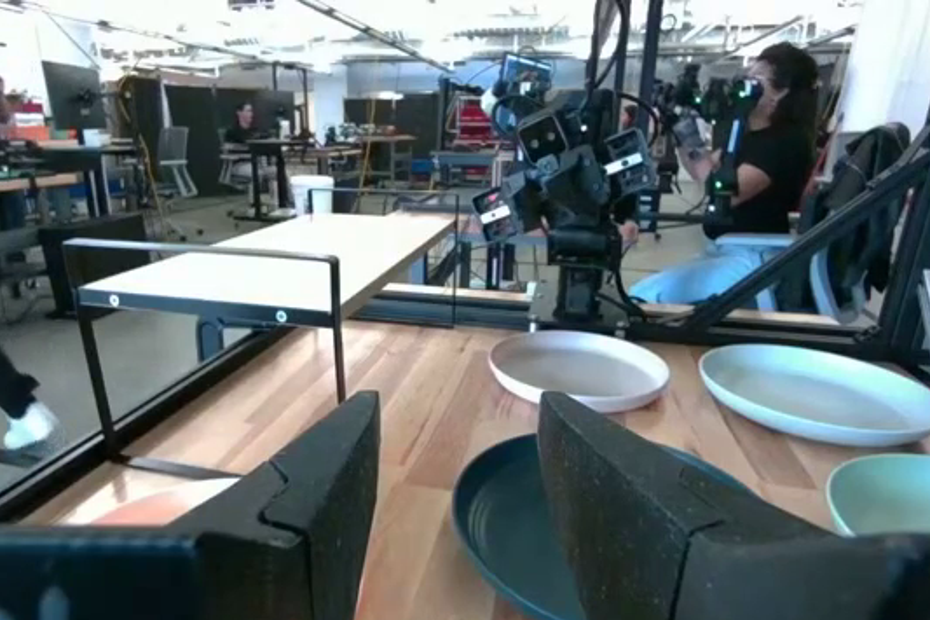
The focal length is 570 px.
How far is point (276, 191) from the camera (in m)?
4.684
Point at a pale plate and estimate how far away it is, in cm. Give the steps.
Position in the image: (604, 369)
Endpoints: (489, 358), (667, 382)
Size in pixels = sqrt((667 - 489)^2 + (382 - 358)^2) = 180 px
Real size ≈ 19.0 cm
Distance = focal length * real size / size in pixels = 570 * 19.0 / 180 = 60.2 cm
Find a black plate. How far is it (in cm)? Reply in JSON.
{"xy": [499, 507], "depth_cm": 38.4}
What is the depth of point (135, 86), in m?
4.314
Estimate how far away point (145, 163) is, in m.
4.322
